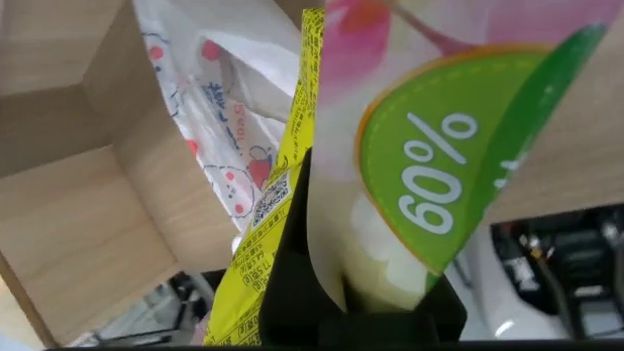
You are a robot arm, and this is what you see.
[request] Compute the depth of the spot at x=247, y=188 in camera coordinates. Answer in a sentence.
[reply] Looking through the camera, the spot at x=247, y=188 is about 40.4 centimeters away.
[request] Of the spot at x=270, y=304 and the spot at x=48, y=304, which lies nearer to the camera? Answer in a sentence.
[reply] Between the spot at x=270, y=304 and the spot at x=48, y=304, the one closer to the camera is the spot at x=270, y=304.
[request] At what distance from the camera does the spot at x=528, y=172 appear? Answer in a sentence.
[reply] Relative to the camera, the spot at x=528, y=172 sits at a depth of 27.3 centimeters.
[request] Please compute the straight-line distance between the spot at x=258, y=52 and the spot at x=117, y=275. Answer in a sentence.
[reply] In the real scene, the spot at x=258, y=52 and the spot at x=117, y=275 are separated by 56.6 centimeters, point to point.
